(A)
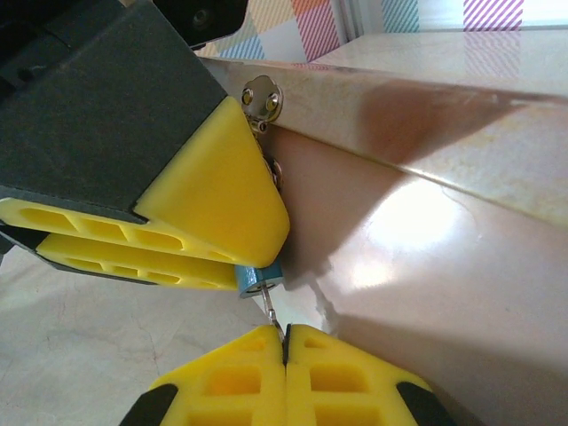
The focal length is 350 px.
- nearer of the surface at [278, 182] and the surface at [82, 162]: The surface at [82, 162]
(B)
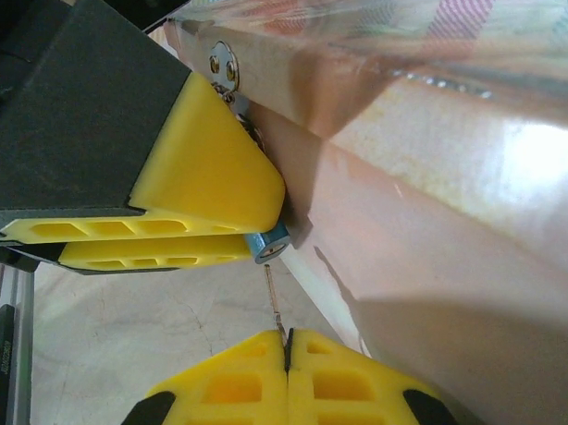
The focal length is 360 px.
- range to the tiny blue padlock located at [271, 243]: 10.6 cm
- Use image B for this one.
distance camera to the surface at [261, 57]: 8.0 cm
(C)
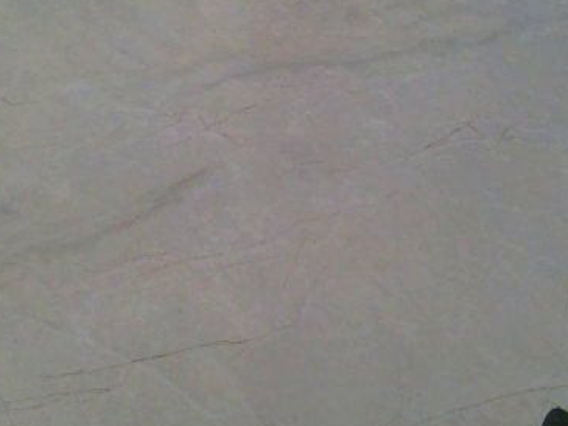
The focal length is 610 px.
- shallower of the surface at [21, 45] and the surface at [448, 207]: The surface at [448, 207]
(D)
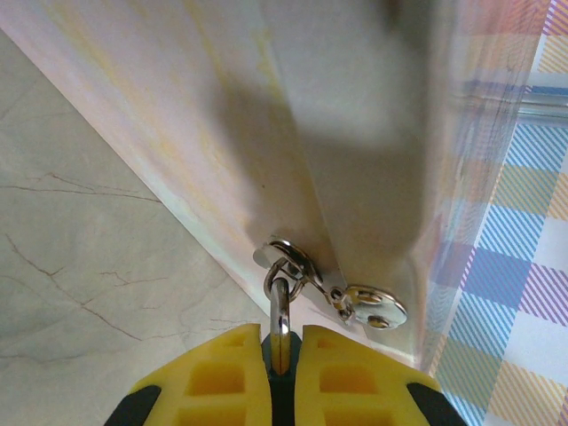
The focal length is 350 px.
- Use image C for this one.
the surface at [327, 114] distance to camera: 24.0 cm
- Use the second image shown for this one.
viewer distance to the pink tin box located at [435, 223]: 5.1 cm
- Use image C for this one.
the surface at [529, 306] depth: 18.7 cm
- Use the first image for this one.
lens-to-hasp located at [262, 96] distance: 10.3 cm
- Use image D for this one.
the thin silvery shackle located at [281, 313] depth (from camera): 8.2 cm
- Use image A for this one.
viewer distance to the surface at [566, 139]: 4.9 cm
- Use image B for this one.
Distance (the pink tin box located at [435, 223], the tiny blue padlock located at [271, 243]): 6.1 cm
